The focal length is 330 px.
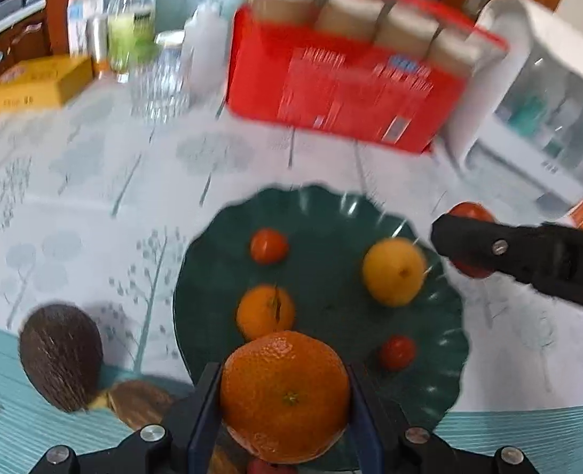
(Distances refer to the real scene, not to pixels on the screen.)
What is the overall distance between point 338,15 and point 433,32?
0.108 metres

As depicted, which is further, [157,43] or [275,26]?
[157,43]

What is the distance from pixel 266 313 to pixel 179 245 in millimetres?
111

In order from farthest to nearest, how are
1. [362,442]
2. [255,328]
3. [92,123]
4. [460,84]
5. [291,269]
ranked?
1. [92,123]
2. [460,84]
3. [291,269]
4. [255,328]
5. [362,442]

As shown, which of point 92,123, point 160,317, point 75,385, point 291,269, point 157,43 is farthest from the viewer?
point 157,43

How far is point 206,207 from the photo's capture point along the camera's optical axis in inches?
11.98

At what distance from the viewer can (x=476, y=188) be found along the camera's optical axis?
44.2 cm

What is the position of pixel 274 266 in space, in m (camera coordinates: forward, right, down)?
(0.272, -0.014, 0.025)

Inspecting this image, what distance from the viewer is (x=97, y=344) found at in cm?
17.6

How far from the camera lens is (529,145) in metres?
0.351

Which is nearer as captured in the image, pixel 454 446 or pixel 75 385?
pixel 75 385

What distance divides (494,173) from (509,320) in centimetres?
24.0

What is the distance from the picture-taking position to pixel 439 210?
0.384 meters

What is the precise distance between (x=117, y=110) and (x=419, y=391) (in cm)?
47.8

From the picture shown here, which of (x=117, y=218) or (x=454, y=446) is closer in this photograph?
(x=454, y=446)

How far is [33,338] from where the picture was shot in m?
0.144

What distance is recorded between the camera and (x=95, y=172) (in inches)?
12.06

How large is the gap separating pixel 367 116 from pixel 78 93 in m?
0.432

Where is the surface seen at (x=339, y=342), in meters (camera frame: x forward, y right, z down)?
(0.242, 0.037, 0.080)

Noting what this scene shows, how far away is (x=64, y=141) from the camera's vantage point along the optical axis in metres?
0.332

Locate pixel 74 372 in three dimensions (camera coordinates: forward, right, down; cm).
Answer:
(15.2, -13.0, 7.6)

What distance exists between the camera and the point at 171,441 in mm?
68

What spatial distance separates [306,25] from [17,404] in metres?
0.430
